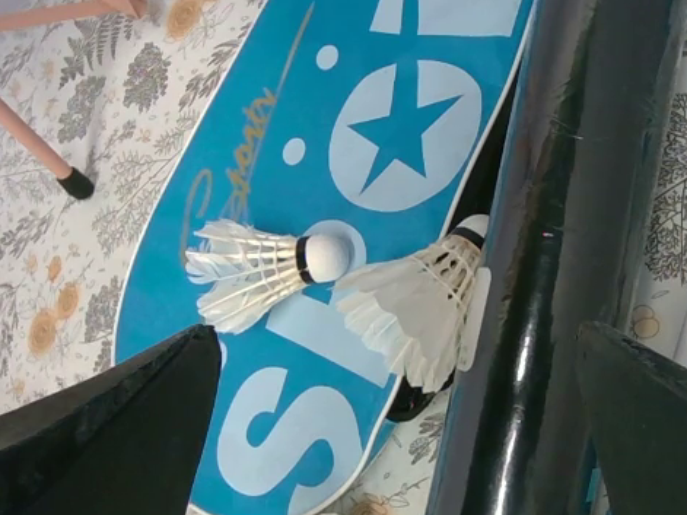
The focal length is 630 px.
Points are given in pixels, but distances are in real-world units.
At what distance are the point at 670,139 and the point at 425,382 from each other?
157mm

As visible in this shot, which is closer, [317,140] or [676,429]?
[676,429]

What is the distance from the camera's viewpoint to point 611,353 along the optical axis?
12.2cm

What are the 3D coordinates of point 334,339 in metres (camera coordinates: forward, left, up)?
(0.349, 0.004, -0.045)

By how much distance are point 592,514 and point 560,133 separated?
0.15m

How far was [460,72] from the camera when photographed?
0.34 meters

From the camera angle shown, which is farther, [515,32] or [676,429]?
[515,32]

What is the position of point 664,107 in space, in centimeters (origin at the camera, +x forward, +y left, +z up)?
(25.4, -13.5, 6.3)

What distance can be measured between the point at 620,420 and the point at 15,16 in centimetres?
51.2

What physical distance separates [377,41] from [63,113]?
35.3 cm

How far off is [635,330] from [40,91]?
0.59m

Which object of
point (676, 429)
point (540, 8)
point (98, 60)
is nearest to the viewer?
point (676, 429)

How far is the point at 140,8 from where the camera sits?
544 millimetres

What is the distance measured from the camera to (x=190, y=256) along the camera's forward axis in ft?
1.14

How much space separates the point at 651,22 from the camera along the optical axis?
24.7 cm

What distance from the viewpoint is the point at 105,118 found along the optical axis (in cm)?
55.6

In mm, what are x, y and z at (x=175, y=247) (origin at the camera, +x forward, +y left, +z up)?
(441, 113, 7)

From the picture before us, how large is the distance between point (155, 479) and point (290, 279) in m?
0.23

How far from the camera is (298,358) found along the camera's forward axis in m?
0.36

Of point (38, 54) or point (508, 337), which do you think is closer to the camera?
point (508, 337)

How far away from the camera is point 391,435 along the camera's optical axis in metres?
0.33

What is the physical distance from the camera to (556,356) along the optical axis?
0.23 meters

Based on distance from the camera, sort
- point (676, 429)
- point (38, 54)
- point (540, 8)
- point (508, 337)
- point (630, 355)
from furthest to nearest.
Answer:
point (38, 54)
point (540, 8)
point (508, 337)
point (630, 355)
point (676, 429)
